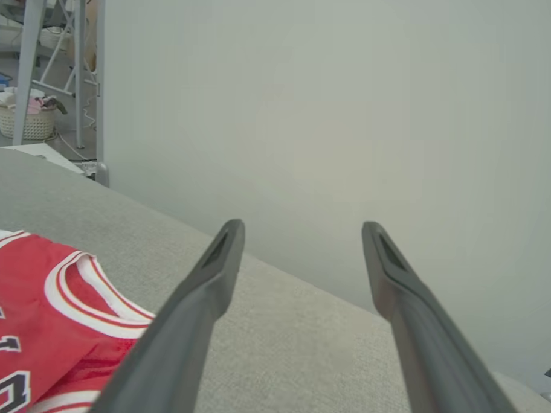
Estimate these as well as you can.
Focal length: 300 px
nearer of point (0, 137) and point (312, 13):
Point (312, 13)
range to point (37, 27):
38.7 in
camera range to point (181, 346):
2.6 in
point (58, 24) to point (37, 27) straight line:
61.9 in
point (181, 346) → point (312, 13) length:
21.8 in
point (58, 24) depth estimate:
84.3 in
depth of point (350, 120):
20.2 in
